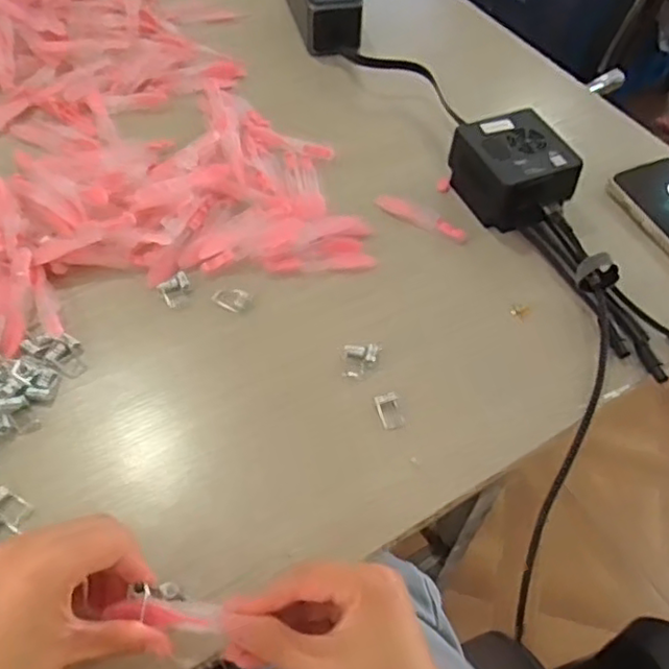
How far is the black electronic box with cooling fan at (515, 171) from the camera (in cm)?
52.6
